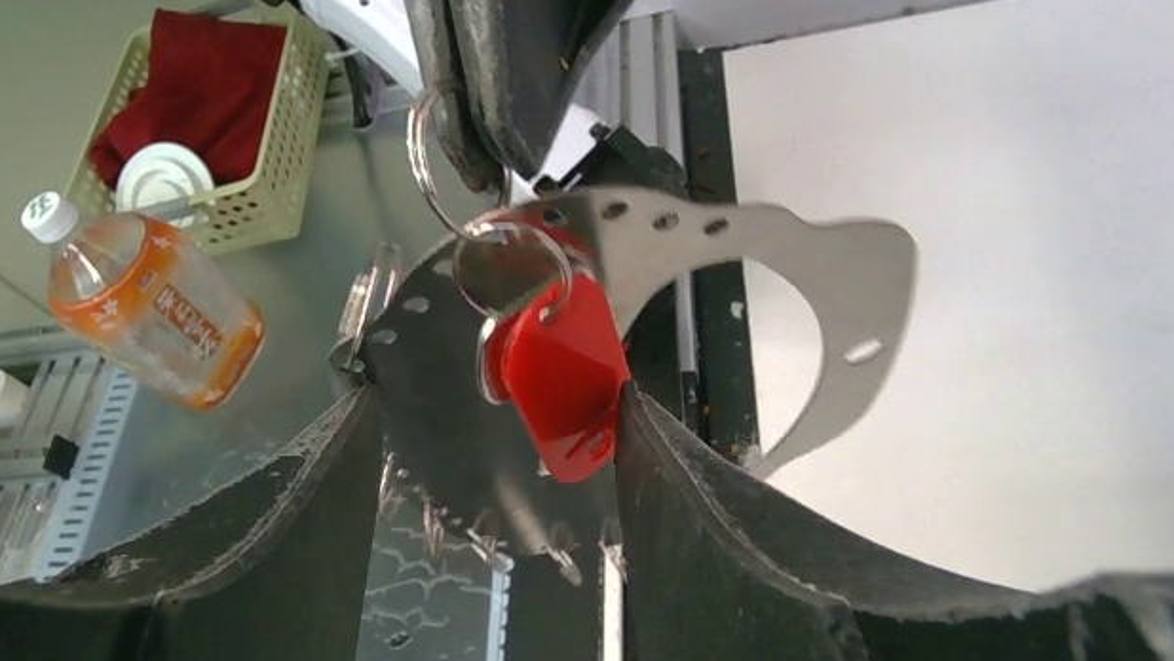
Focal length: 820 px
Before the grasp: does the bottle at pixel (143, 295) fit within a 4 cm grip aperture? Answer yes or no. No
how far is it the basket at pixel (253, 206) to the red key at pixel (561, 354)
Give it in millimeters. About 615 mm
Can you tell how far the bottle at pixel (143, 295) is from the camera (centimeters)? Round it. About 55 cm
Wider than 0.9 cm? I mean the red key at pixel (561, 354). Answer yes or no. Yes
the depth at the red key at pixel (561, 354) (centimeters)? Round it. About 13 cm
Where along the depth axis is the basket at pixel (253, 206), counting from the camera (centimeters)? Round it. About 69 cm
